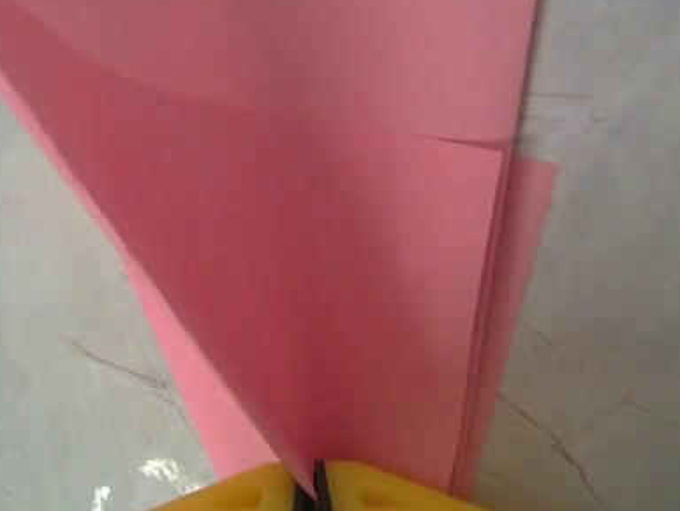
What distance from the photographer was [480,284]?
0.079 metres

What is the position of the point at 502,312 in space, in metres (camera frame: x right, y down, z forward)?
(0.018, 0.006, 0.078)

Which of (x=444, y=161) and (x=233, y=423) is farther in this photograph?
(x=233, y=423)

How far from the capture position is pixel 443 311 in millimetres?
81

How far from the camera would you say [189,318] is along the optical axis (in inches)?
4.06

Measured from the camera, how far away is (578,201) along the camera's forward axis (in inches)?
2.83

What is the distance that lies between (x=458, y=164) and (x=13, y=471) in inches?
4.91

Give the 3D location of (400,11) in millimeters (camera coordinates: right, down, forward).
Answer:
(7, -28, 78)

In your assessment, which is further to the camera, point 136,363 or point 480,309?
point 136,363

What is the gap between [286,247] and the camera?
0.305ft

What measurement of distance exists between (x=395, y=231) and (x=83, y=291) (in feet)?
0.226

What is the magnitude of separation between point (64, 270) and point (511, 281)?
0.285 feet

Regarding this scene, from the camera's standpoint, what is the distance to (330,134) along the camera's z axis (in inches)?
3.35

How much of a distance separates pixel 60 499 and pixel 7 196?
6.2 cm

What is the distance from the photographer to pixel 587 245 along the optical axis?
72mm

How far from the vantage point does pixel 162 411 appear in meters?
0.116

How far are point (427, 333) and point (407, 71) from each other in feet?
0.100

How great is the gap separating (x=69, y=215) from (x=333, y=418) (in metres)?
0.065

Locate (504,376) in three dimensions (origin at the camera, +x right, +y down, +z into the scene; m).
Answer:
(0.018, 0.014, 0.079)

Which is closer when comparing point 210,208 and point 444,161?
point 444,161

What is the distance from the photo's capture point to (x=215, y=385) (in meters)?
0.106

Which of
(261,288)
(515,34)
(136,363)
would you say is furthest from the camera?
(136,363)

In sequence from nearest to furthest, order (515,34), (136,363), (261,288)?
(515,34)
(261,288)
(136,363)
